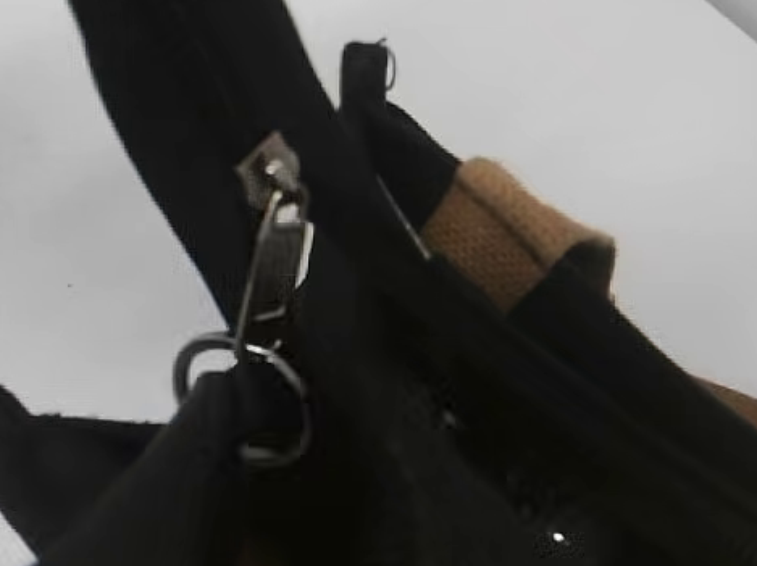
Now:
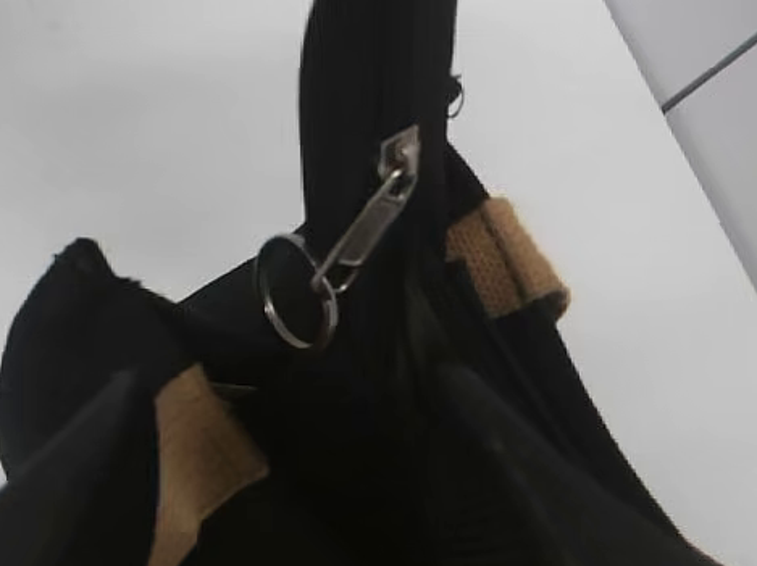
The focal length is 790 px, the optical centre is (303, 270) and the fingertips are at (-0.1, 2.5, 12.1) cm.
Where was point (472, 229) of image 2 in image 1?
[458, 205]
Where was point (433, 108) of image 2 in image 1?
[302, 100]
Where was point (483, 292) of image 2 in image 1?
[497, 272]
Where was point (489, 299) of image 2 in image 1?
[507, 276]
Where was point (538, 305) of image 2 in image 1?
[564, 267]
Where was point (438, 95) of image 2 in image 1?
[300, 82]
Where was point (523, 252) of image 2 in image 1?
[522, 211]
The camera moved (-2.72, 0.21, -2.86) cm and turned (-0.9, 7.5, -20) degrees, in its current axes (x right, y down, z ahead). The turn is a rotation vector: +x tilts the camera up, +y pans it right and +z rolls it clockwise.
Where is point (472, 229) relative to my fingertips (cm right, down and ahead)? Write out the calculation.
Same point in image 1: (458, 205)
Lens distortion: small
Corrected for the turn = (458, 205) rotated by (0.9, -7.5, 20) degrees = (370, 232)
Disparity in x = 370 - 472 = -102 px
Pixels from centre = 370 - 303 = 67 px
Depth = (focal length * move right - pixels from centre * move ahead) / disparity = (790 * (-2.72) - 67 * (-2.86)) / (-102) = (-2148.8 - (-191.62)) / (-102) = -1957.18 / (-102) = 19.2 cm
Right of the camera = (x - centre x) * depth / focal length = (472 - 303) * 19.2 / 790 = 4.1 cm
Down from the camera = (y - centre y) * depth / focal length = (229 - 270) * 19.2 / 790 = -1.0 cm
From the fingertips = (right, down, depth) - fingertips = (4.1, -1.0, 19.2) - (-0.1, 2.5, 12.1) = (4.2, -3.5, 7.1) cm
Between the fingers? no
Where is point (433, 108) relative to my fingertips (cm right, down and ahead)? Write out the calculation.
Same point in image 1: (302, 100)
Lens distortion: small
Corrected for the turn = (302, 100) rotated by (0.9, -7.5, 20) degrees = (261, 79)
Disparity in x = 261 - 433 = -172 px
Pixels from centre = 261 - 303 = -42 px
Depth = (focal length * move right - pixels from centre * move ahead) / disparity = (790 * (-2.72) - (-42) * (-2.86)) / (-172) = (-2148.8 - 120.12) / (-172) = -2268.92 / (-172) = 13.2 cm
Right of the camera = (x - centre x) * depth / focal length = (433 - 303) * 13.2 / 790 = 2.2 cm
Down from the camera = (y - centre y) * depth / focal length = (108 - 270) * 13.2 / 790 = -2.7 cm
From the fingertips = (right, down, depth) - fingertips = (2.2, -2.7, 13.2) - (-0.1, 2.5, 12.1) = (2.3, -5.2, 1.1) cm
Between the fingers? no
